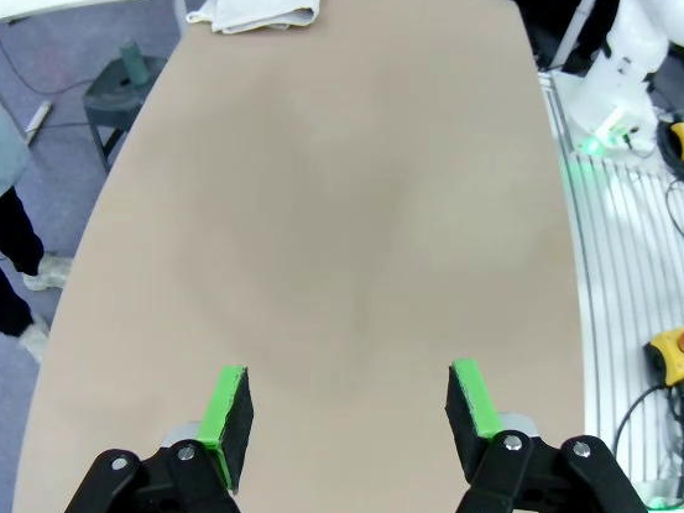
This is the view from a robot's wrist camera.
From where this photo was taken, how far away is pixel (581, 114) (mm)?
766

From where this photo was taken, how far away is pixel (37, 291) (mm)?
1367

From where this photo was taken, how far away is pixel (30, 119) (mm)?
1765

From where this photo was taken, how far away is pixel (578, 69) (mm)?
1962

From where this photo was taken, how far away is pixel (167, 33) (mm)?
2038

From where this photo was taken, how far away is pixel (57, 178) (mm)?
1609

